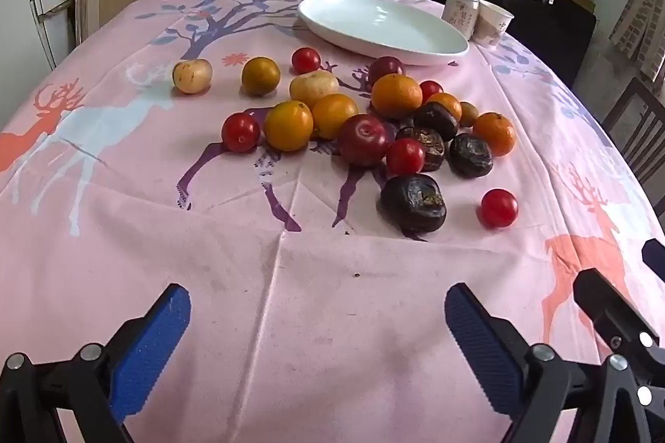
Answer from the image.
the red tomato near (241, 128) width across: 2.8cm
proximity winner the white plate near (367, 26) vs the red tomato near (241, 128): The red tomato
